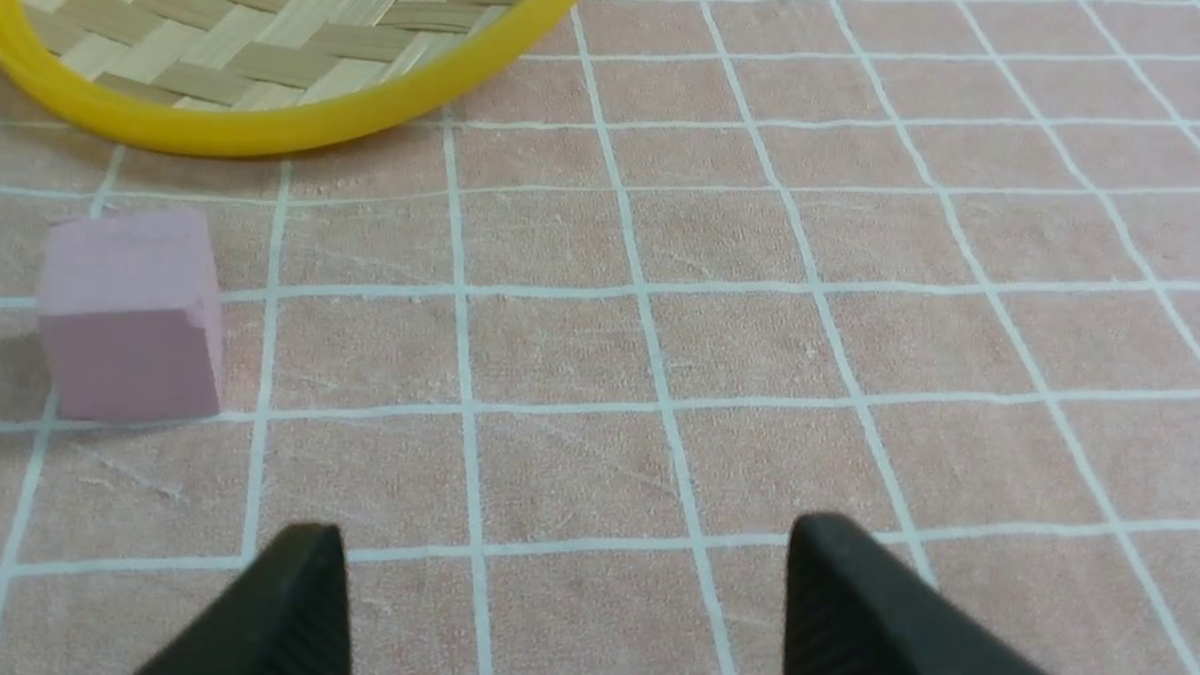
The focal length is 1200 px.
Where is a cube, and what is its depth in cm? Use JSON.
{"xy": [131, 314], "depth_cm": 25.5}
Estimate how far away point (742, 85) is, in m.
0.39
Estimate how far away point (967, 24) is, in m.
0.43
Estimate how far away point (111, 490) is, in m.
0.26
